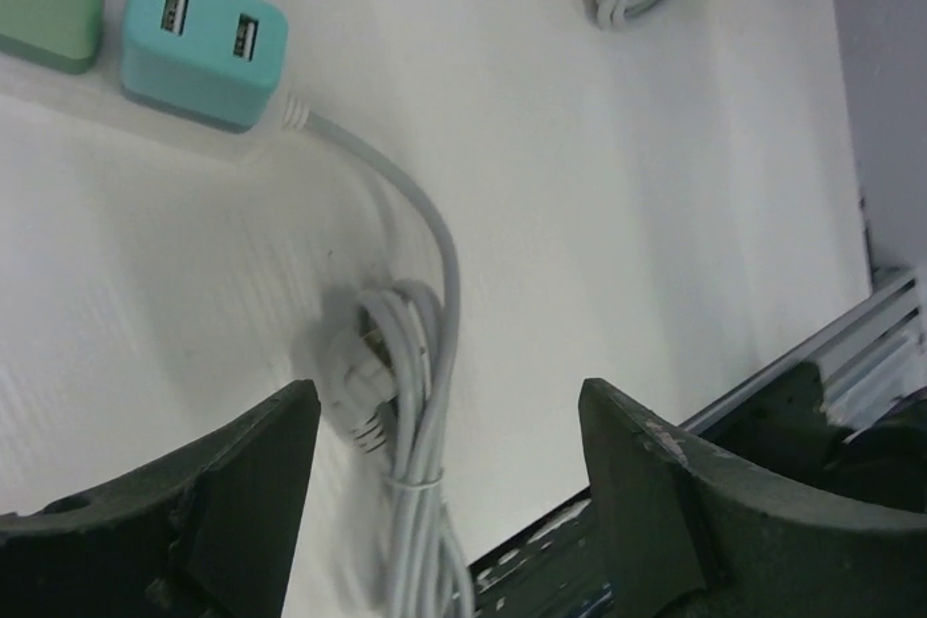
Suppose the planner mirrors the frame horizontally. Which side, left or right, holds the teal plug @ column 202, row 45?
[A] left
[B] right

B

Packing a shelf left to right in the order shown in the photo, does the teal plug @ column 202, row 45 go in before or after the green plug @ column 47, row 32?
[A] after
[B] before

A

